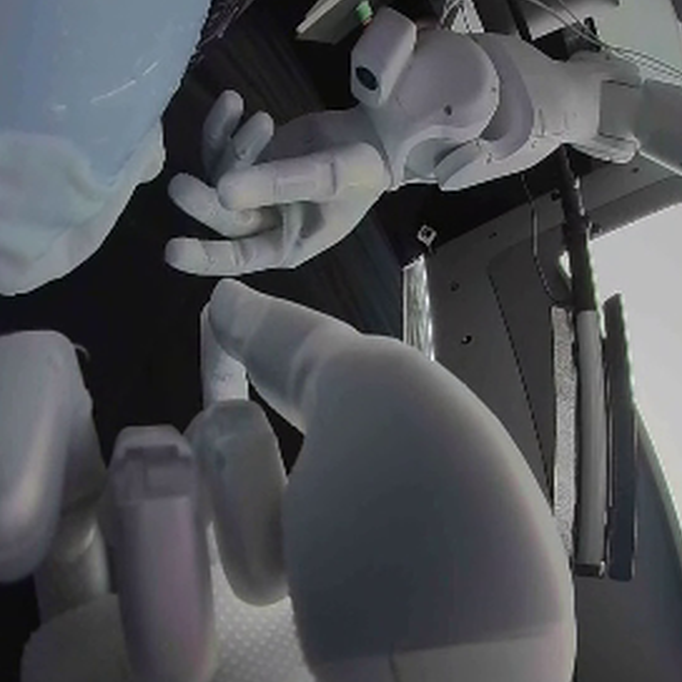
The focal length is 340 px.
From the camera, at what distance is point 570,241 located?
22.41 inches

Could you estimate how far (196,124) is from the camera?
979mm

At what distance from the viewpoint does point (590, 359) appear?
489 mm

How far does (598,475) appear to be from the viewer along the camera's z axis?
1.393ft

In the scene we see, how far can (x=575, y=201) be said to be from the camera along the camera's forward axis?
569 mm
